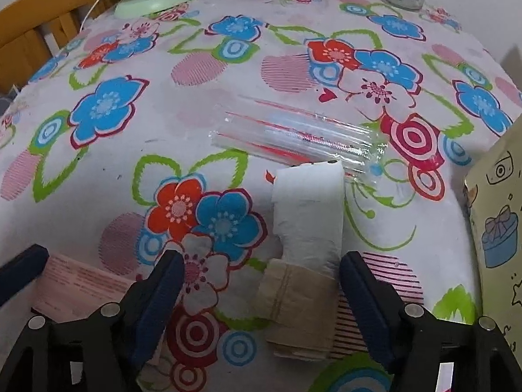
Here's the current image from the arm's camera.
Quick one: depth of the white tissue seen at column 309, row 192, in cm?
13.2
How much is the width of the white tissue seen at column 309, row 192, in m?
0.034
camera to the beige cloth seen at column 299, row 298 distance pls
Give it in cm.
10.8
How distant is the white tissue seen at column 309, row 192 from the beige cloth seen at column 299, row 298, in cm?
5.1
